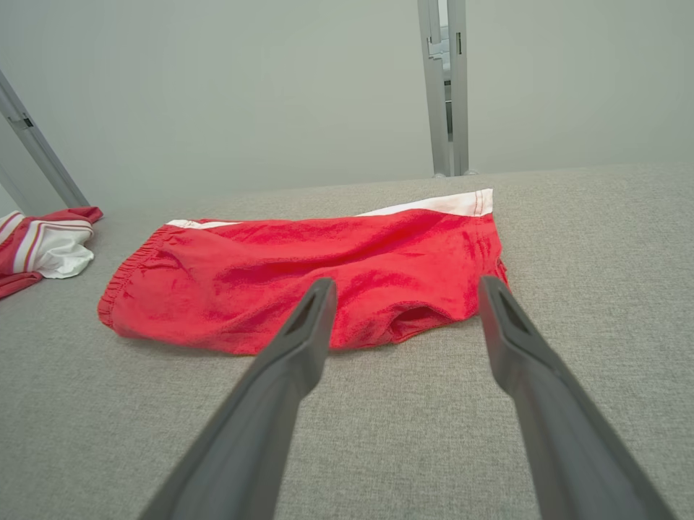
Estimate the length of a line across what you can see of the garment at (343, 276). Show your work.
Real size ≈ 31.5 cm
Edges: (99, 300), (499, 261)
Size in pixels = √((499 − 99)² + (300 − 261)²) = 402 px
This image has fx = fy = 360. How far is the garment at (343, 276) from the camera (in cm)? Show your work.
Distance from the camera = focal length × real size ÷ size in pixels = 360 × 31.5 ÷ 402 = 28.2 cm
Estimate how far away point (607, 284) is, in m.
0.262
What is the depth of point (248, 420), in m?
0.064
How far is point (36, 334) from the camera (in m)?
0.317
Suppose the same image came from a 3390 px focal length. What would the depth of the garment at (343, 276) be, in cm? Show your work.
Distance from the camera = focal length × real size ÷ size in pixels = 3390 × 31.5 ÷ 402 = 265.6 cm
